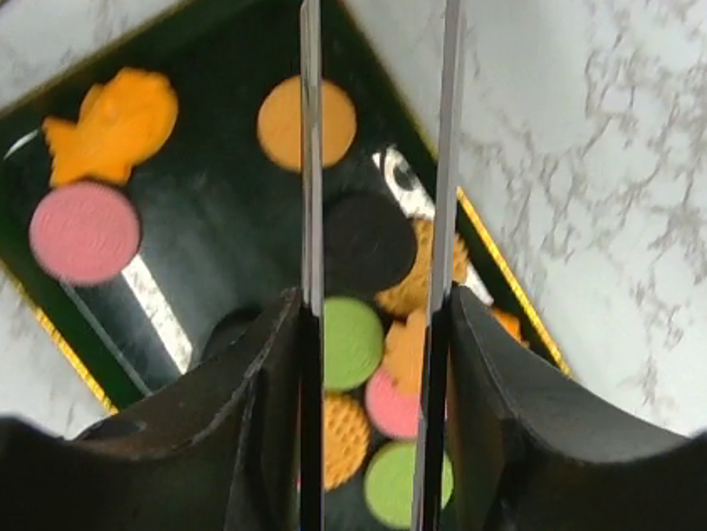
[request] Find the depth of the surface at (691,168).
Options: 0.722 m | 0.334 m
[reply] 0.334 m
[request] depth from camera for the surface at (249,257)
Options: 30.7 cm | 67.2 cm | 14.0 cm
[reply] 30.7 cm
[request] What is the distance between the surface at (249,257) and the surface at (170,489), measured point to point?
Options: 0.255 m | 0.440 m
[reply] 0.255 m
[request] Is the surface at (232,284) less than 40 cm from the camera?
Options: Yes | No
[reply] Yes
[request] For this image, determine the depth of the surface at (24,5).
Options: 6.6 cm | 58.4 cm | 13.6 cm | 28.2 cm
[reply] 28.2 cm
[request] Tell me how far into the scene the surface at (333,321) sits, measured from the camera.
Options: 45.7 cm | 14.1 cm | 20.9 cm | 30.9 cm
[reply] 30.9 cm
